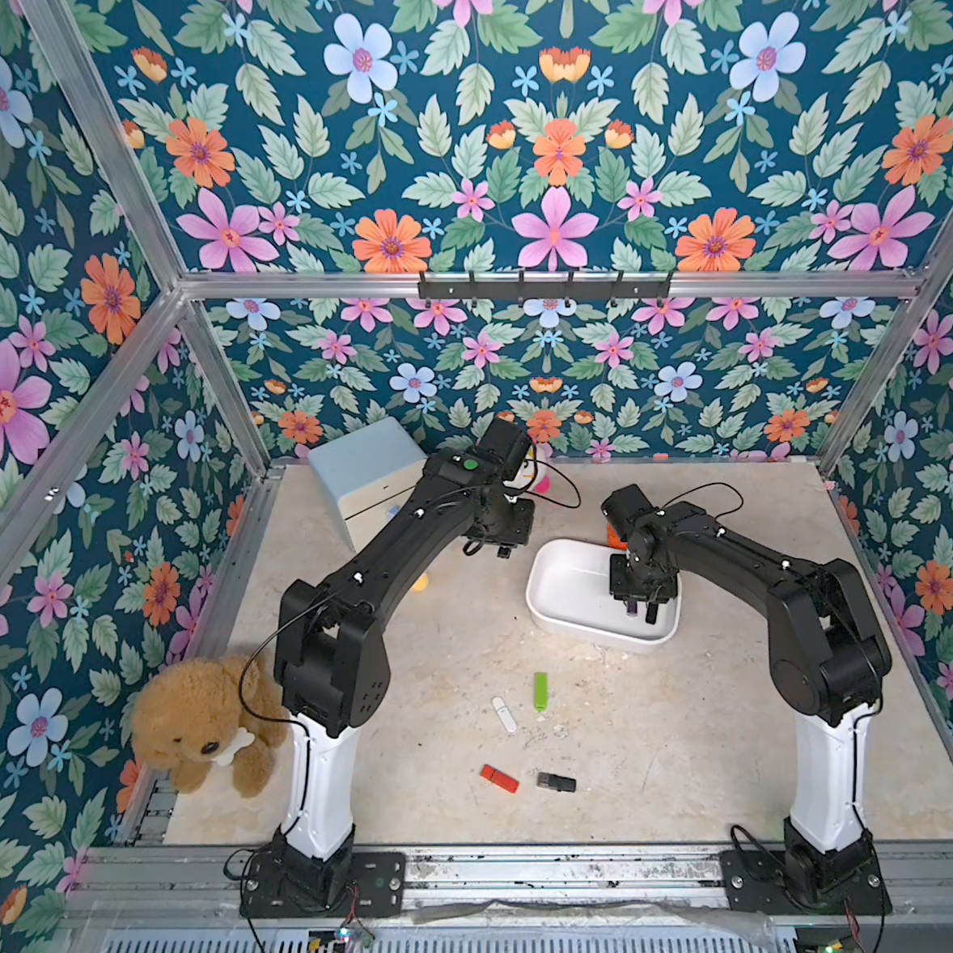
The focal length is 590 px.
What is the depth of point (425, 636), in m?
0.98
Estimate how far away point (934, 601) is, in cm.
96.8
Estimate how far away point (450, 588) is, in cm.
103.7
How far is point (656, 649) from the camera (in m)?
0.95
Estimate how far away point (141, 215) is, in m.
0.85
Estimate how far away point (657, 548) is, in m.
0.74
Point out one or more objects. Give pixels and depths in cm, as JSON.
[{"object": "red usb drive", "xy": [505, 781], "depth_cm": 83.5}, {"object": "black silver usb drive", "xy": [549, 781], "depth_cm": 83.3}]
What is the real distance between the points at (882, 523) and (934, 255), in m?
0.45
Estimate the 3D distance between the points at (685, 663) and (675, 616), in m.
0.09
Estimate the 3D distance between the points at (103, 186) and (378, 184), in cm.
37.3
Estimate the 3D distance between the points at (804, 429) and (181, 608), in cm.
122.5
